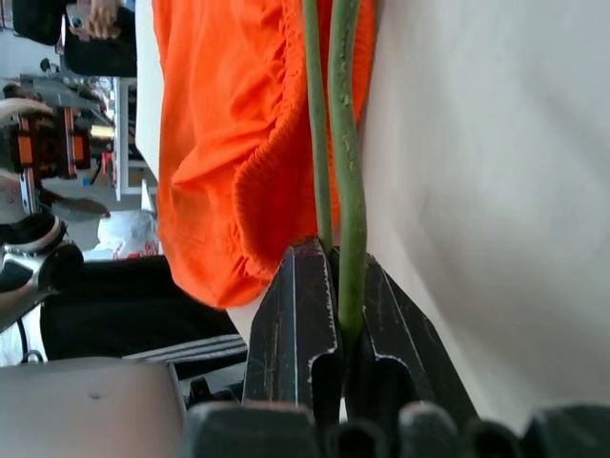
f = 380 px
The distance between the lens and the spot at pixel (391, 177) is 12.9 cm.
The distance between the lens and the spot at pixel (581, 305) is 8.0 cm.
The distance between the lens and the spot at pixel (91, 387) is 28.7 cm.
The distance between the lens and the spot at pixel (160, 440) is 27.2 cm.
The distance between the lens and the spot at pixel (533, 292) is 8.8 cm.
